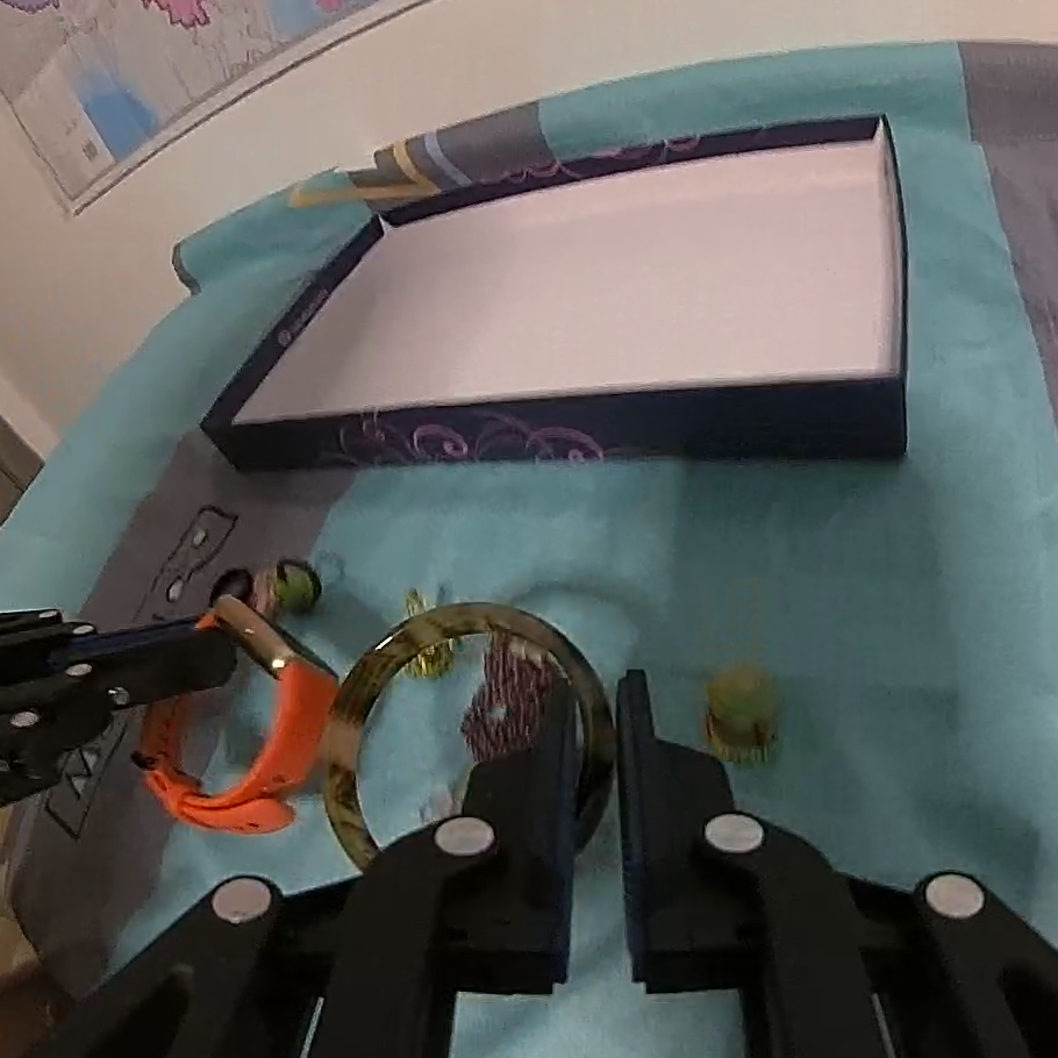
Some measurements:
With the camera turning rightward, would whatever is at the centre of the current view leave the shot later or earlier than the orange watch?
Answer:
Later
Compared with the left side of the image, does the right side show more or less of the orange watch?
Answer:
Less
